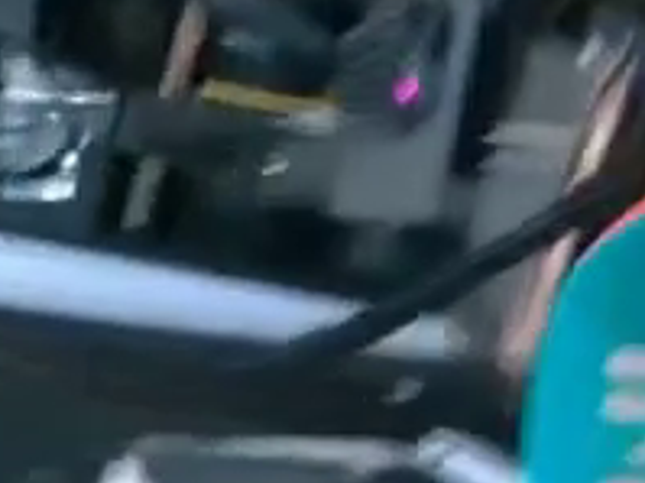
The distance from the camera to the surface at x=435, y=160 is 120.2 centimeters.
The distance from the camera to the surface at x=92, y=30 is 49.8 centimeters.
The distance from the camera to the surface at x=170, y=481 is 204.4 centimeters.
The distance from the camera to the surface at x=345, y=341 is 77.1 centimeters.
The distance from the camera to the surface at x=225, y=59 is 52.0 centimeters.
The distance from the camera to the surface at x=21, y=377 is 75.2 centimeters.
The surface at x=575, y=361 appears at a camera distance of 61.2 centimeters.
